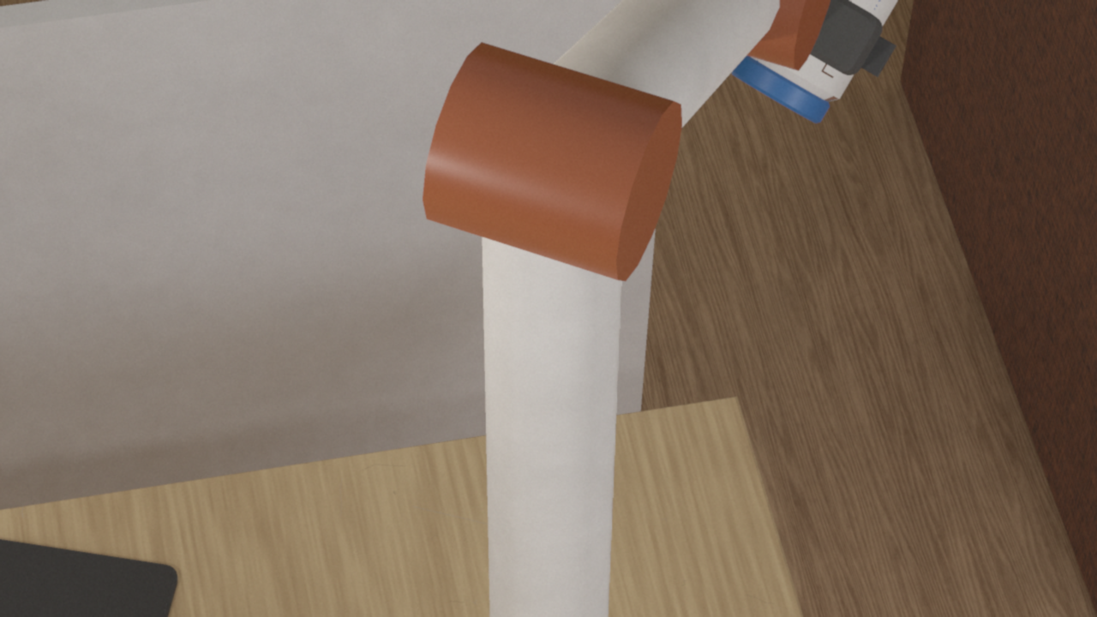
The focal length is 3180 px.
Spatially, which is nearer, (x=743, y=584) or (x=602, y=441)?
(x=602, y=441)

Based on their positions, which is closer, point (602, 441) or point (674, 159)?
point (674, 159)

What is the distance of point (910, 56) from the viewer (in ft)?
10.733

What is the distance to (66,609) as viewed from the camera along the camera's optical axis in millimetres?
2081

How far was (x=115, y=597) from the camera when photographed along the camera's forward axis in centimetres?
208.8

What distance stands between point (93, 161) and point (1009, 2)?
991 millimetres

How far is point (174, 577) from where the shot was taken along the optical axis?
209.9 cm

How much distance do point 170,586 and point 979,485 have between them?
113.1cm

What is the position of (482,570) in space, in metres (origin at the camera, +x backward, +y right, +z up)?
(-2.118, -0.044, -0.174)

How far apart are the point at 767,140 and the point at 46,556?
4.396ft

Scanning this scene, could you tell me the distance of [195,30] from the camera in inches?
86.78

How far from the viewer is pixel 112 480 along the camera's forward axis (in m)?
2.596

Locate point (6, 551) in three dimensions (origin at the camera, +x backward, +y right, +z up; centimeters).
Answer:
(-210.8, -35.9, -16.1)

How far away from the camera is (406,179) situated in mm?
2375

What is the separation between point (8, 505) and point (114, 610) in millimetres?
536

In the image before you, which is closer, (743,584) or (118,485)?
(743,584)

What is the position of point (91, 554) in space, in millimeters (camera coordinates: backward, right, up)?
(-2108, -303, -163)

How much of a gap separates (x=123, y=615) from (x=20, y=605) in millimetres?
69

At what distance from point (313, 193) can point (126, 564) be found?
14.96 inches

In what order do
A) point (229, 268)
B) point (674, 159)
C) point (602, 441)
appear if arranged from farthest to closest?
point (229, 268)
point (602, 441)
point (674, 159)

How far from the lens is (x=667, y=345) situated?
3109mm

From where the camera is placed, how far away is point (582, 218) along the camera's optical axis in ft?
4.363

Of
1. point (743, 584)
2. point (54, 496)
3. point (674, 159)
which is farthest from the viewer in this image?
point (54, 496)
